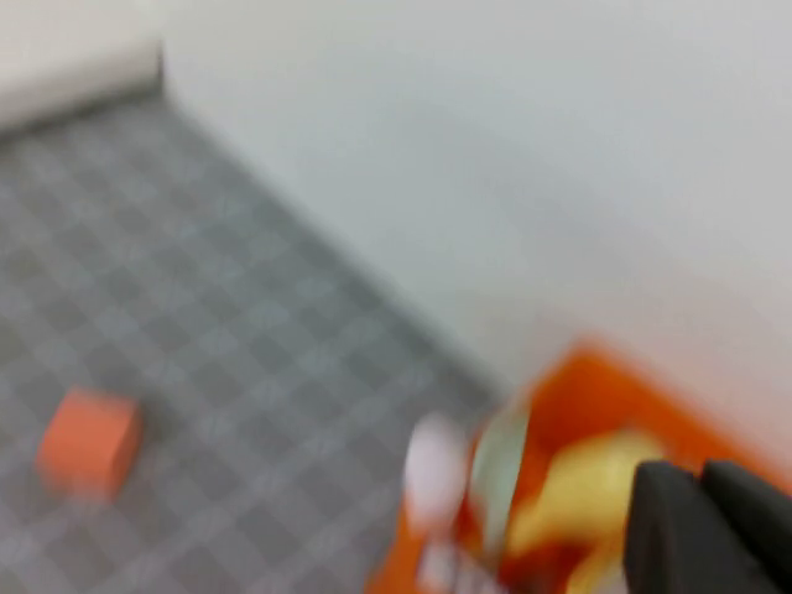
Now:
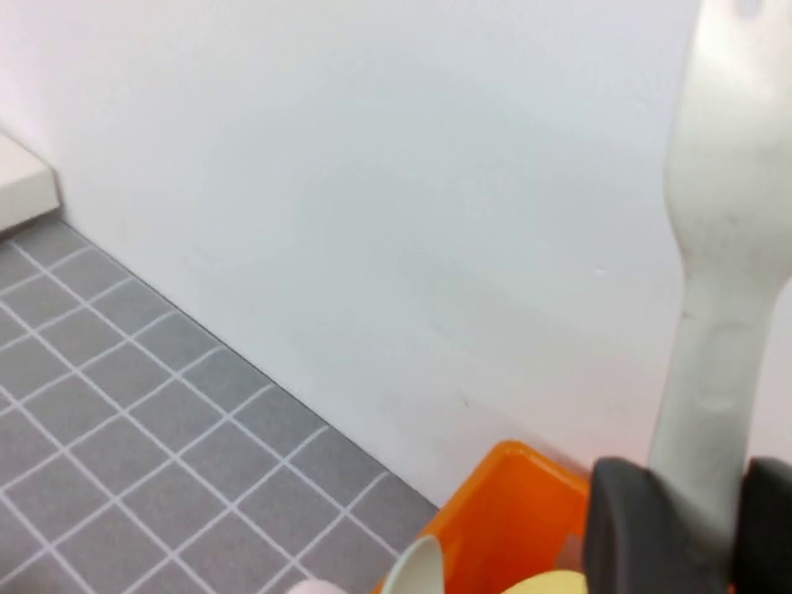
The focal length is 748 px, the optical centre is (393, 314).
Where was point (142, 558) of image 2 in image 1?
[237, 411]
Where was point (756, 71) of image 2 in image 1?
out of view
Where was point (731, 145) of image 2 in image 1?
out of view
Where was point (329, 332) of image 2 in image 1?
[414, 234]
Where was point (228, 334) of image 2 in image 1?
[312, 222]
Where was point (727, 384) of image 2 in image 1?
out of view
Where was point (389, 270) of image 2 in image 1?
[485, 187]
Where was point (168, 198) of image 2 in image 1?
[275, 87]
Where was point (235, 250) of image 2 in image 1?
[334, 146]
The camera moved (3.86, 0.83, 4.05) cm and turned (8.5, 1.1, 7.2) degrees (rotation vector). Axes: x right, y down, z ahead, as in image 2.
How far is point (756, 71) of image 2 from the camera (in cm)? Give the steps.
In image 1: out of view, so can't triangulate
Depth ≈ 10.3 cm
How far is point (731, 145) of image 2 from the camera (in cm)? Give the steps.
In image 1: out of view, so can't triangulate
Depth ≈ 10.5 cm
